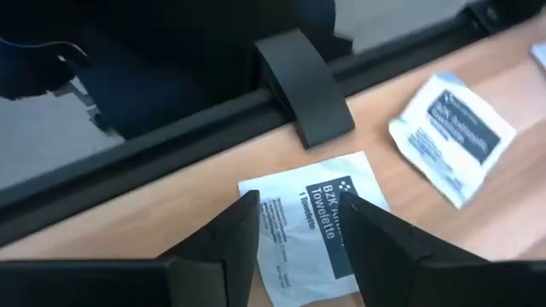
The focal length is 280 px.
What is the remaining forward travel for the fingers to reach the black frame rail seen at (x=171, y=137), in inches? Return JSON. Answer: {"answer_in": 0.6}
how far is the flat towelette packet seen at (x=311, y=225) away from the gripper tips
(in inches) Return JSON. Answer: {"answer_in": 0.4}
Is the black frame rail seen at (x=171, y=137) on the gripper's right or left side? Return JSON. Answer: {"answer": "left"}
